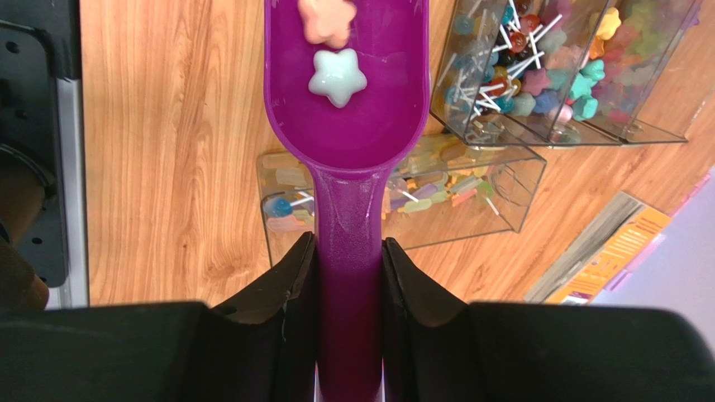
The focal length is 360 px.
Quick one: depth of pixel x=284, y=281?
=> 9.3 centimetres
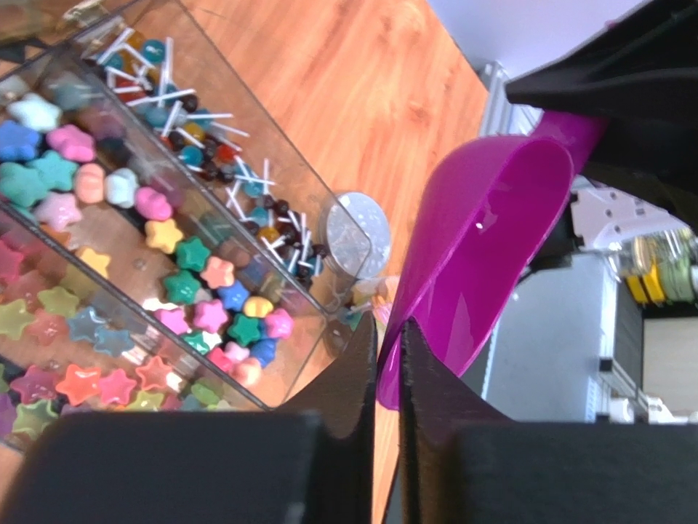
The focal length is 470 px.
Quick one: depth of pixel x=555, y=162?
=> 18.3 centimetres
